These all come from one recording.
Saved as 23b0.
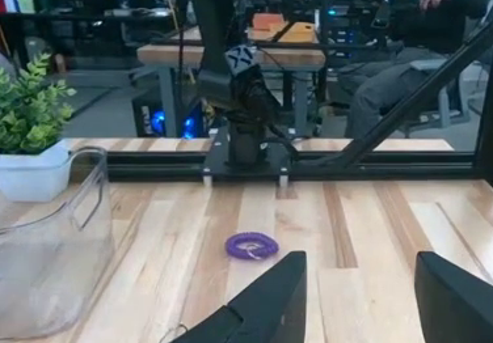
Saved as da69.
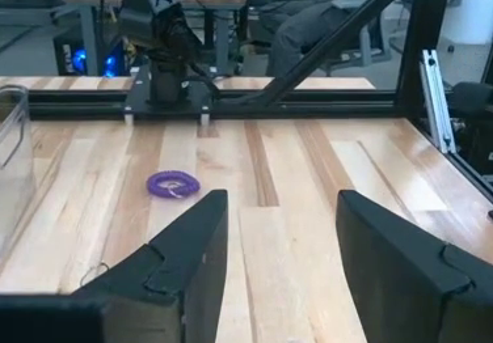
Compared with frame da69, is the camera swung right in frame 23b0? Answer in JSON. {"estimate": "no"}
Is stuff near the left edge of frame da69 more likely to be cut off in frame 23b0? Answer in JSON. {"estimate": "no"}
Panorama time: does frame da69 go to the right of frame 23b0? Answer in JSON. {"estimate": "yes"}
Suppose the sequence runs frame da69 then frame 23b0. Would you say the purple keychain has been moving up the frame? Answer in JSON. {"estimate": "no"}
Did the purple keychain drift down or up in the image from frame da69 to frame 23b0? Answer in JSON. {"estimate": "down"}
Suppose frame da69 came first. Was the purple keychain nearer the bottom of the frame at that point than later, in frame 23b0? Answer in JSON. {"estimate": "no"}
